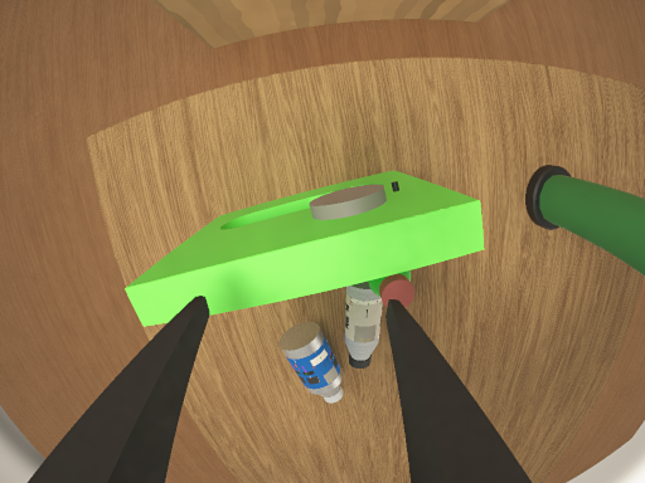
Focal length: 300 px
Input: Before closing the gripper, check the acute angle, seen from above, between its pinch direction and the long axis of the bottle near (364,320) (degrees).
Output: 89°
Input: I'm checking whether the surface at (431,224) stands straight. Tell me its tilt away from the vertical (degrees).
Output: 90°
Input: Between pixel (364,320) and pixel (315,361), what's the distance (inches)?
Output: 3 inches
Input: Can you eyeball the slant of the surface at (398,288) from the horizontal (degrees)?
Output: 1°
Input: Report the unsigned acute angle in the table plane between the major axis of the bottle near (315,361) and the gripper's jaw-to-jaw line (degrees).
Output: 67°
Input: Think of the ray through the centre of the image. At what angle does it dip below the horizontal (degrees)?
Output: 72°
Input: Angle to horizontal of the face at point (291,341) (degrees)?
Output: 90°
